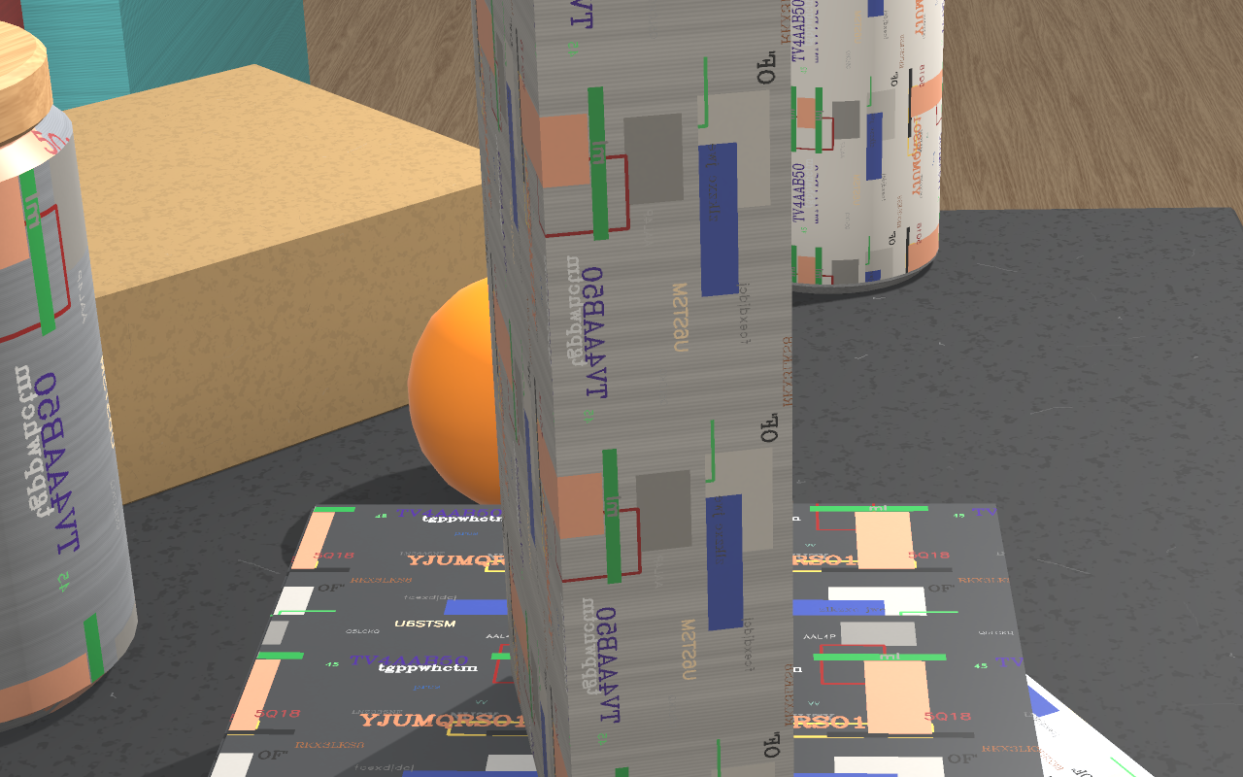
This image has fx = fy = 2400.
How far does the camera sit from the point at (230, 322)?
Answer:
Roughly 67.2 cm
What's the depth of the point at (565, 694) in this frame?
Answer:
Roughly 38.3 cm
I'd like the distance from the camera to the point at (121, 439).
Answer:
Roughly 66.0 cm
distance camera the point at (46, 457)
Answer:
Roughly 54.2 cm
